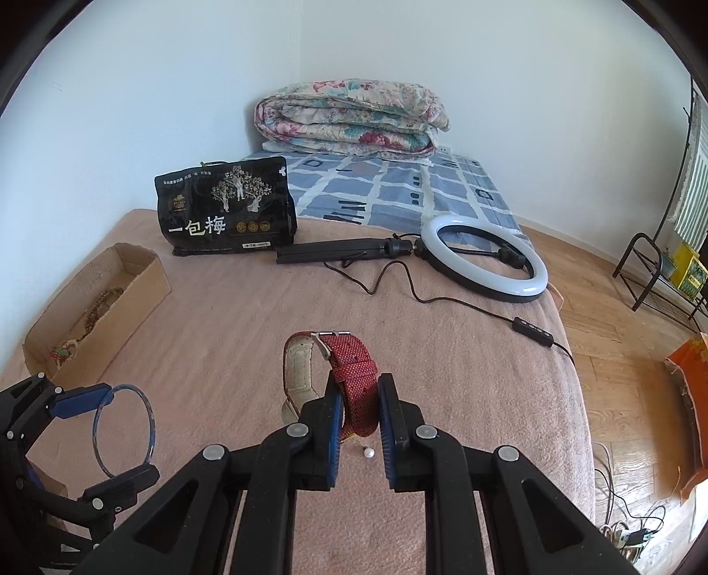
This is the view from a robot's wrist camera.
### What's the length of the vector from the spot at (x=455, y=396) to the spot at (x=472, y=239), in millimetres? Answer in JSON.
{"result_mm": 367}

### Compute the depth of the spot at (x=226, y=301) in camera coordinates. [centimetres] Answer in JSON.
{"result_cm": 33.6}

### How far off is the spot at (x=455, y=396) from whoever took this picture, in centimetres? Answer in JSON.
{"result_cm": 25.9}

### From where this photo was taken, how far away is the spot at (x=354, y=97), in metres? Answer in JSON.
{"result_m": 0.749}

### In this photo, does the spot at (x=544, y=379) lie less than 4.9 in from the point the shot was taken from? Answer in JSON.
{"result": false}

